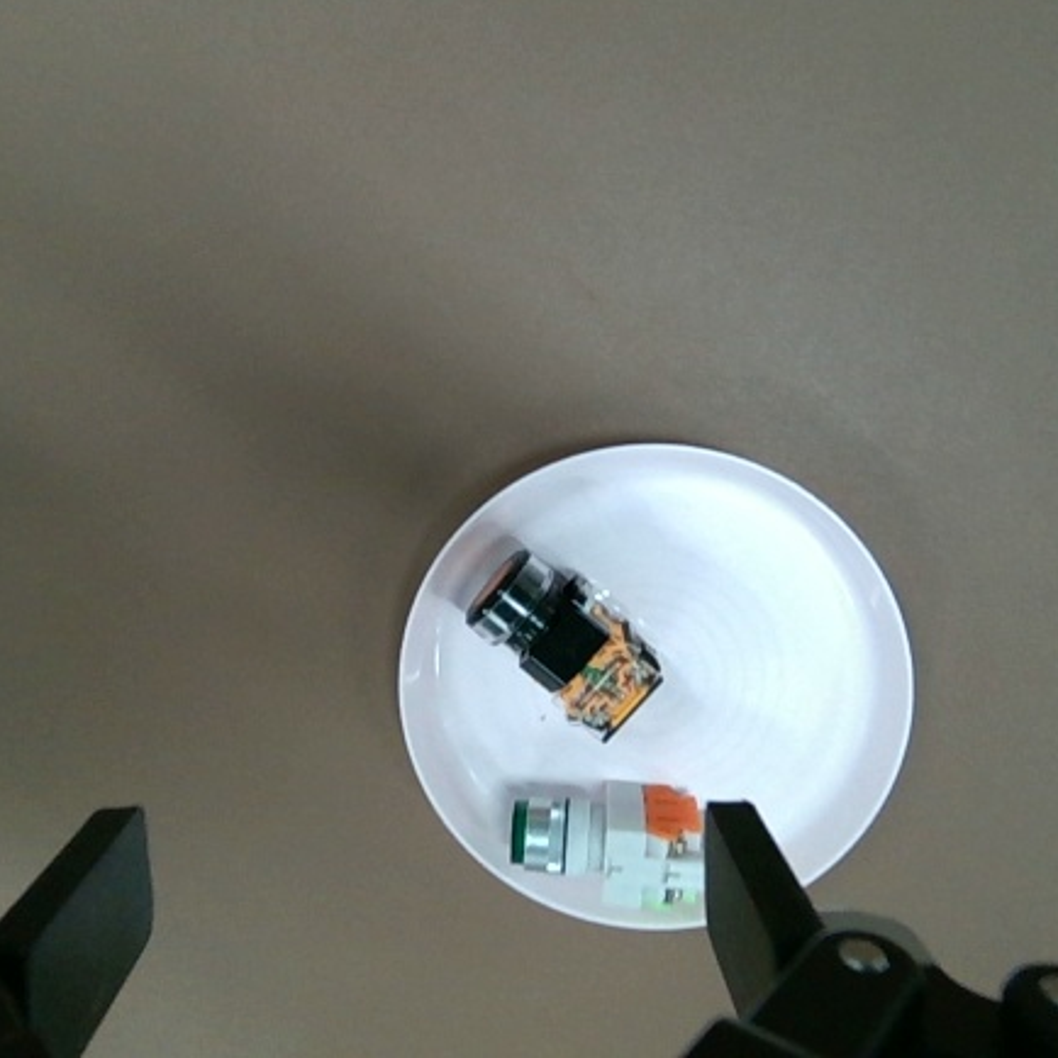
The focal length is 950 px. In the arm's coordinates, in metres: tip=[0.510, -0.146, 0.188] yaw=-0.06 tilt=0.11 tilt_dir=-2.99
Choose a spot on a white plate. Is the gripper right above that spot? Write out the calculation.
White plate: pixel (766, 613)
Going straight down, the gripper lands at: (506, 578)
Offset right in the image: about 0.094 m
Offset up in the image: about -0.015 m
Image right, in the arm's axes = (cos(yaw), sin(yaw)) = (cos(-0.06), sin(-0.06)) = (0.998, -0.060)
Image up, in the arm's axes = (-sin(yaw), cos(yaw)) = (0.060, 0.998)
Move = offset right * image right + offset up * image up = 0.094 * (0.998, -0.060) + (-0.015) * (0.060, 0.998) = (0.093, -0.021) m
Goal = tip + move = (0.510, -0.146) + (0.093, -0.021) = (0.603, -0.167) m
Length of the move = sqrt(0.093^2 + (-0.021)^2) = 0.095 m
Lined up (within 0.02 m)? 0.095 >= 0.02, so no
